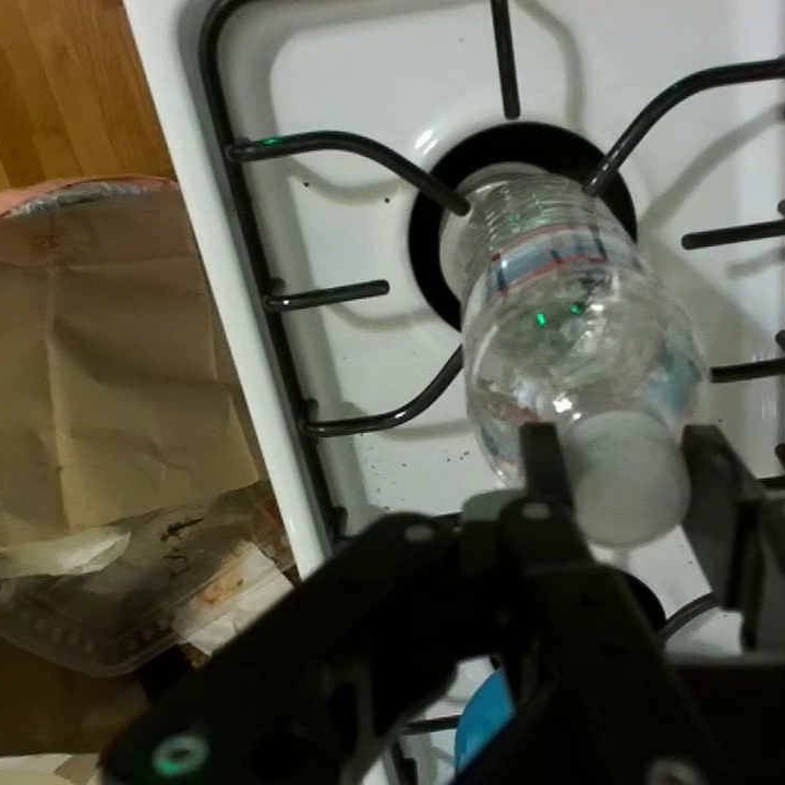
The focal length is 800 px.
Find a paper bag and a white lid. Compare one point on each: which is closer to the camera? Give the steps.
Paper bag: at (51, 429), depth ≈ 49.4 cm
White lid: at (623, 456), depth ≈ 15.9 cm
Comparison: 15.9 < 49.4
Answer: white lid
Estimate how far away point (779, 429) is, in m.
0.381
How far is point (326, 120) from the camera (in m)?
0.332
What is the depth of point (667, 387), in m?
0.181
